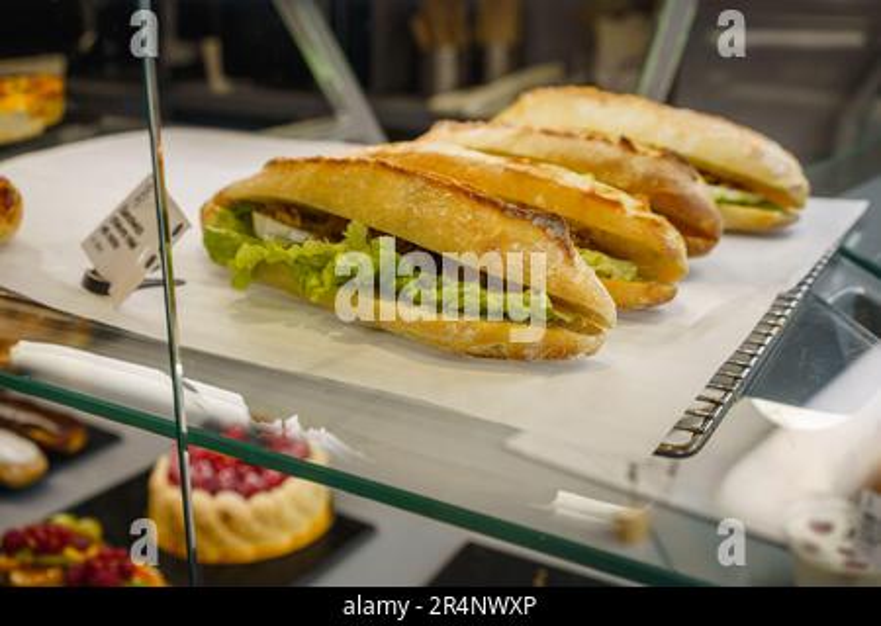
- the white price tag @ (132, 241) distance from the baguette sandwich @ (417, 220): 16 centimeters.
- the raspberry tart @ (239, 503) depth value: 106 centimeters.
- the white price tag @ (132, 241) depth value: 82 centimeters.
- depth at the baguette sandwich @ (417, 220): 83 centimeters.
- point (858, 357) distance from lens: 77 centimeters.
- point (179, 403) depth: 71 centimeters.
